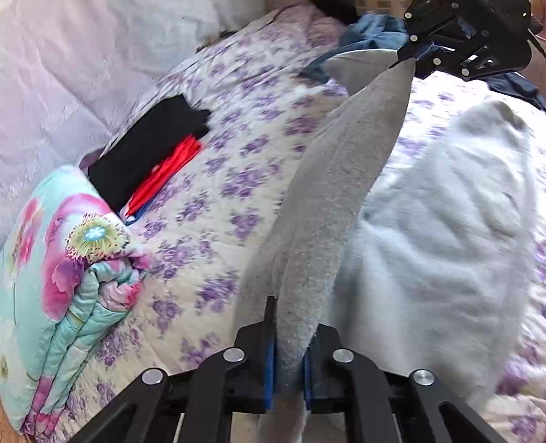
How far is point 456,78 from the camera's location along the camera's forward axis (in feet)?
1.555

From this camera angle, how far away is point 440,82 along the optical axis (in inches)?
18.42

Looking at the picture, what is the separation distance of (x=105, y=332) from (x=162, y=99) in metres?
0.553

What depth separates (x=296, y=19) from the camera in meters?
0.710

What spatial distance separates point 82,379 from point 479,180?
2.151 feet

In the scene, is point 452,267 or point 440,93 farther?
point 440,93

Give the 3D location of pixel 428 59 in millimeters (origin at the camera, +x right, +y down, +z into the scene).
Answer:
(149, -165, 187)

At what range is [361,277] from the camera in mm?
250

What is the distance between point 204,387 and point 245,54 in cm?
79.6

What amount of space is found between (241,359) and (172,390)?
0.081 feet

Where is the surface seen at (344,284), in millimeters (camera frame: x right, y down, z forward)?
(73, 64, 255)

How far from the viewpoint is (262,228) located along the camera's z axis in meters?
0.346

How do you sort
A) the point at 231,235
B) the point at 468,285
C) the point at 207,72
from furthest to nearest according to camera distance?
the point at 207,72, the point at 231,235, the point at 468,285

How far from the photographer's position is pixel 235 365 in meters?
0.070

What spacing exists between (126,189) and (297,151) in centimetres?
32.9

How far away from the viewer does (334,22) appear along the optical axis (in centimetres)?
72.1

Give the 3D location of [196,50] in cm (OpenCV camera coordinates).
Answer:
(-23.0, -51.2, 62.9)

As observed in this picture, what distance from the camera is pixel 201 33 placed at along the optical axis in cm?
61.0

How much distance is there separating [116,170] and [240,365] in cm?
53.8

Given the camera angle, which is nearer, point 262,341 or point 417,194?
point 262,341

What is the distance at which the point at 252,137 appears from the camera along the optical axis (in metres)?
0.481

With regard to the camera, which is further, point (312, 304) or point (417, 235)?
point (417, 235)

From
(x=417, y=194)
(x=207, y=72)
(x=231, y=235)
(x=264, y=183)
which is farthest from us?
(x=207, y=72)
